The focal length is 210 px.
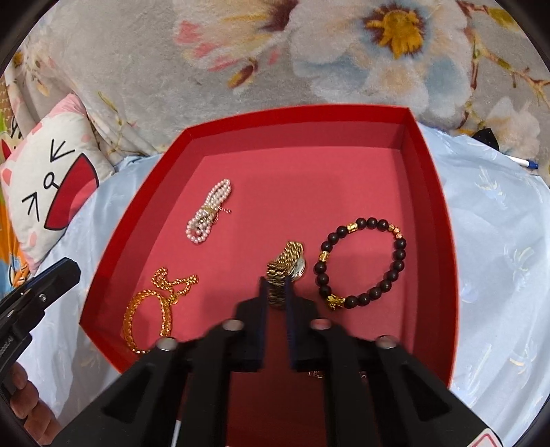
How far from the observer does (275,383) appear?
0.350 ft

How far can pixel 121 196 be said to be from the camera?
281 mm

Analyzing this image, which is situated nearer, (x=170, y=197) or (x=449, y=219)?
(x=449, y=219)

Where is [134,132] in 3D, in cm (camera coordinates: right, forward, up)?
(-29.2, 33.2, 20.4)

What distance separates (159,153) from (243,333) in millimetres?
433

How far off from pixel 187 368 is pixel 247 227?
124 millimetres

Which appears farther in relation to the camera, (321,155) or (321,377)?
(321,155)

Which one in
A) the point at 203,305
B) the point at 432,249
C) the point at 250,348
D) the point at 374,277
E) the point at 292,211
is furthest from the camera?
the point at 292,211

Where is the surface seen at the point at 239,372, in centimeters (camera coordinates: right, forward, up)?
(-2.4, 11.6, -9.3)

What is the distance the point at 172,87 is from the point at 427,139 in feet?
1.153

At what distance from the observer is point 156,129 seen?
1.058 feet

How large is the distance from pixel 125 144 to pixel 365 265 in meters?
0.525

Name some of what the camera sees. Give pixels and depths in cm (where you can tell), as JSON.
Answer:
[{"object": "pen", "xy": [522, 161]}, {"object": "dark bead bracelet", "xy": [361, 261]}, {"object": "red tray", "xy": [426, 193], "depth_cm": 11.2}, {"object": "gold watch", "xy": [285, 271], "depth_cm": 13.5}, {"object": "pearl bracelet", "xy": [208, 216]}, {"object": "gold chain bracelet", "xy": [151, 306]}]

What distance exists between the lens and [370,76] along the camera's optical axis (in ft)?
0.590

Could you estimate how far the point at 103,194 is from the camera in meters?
0.302

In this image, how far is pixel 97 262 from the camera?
212mm

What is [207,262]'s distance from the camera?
0.545 ft

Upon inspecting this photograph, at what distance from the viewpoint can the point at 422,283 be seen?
10.6cm
